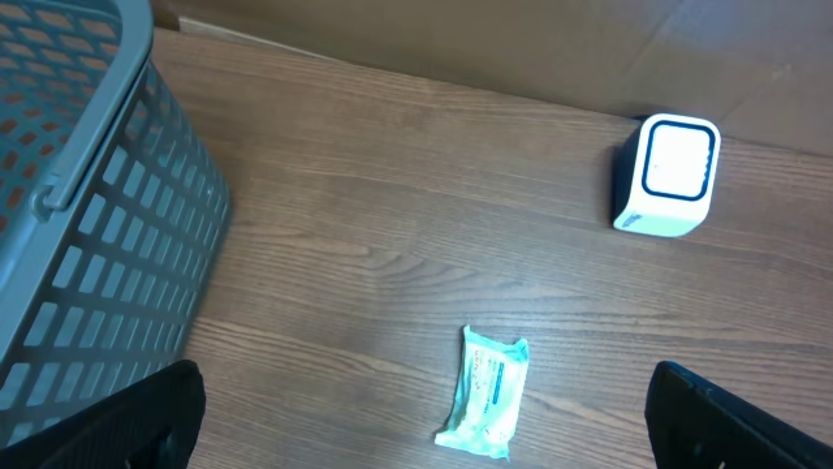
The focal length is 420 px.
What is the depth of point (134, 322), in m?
0.349
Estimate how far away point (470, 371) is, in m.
0.449
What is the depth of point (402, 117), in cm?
57.0
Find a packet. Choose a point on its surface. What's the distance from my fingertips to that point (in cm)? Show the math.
Where the fingertips would meet: at (414, 386), depth ≈ 9.5 cm
Packet: at (478, 431), depth ≈ 43.0 cm
Forward = object depth - fingertip depth = 43.0 - 9.5 = 33.5 cm
Right of the fingertips ≈ 6.1 cm
Down from the fingertips ≈ 16.5 cm
Straight-line distance = sqrt(forward^2 + right^2 + down^2) = sqrt(33.5^2 + 6.1^2 + 16.5^2) = 37.8 cm
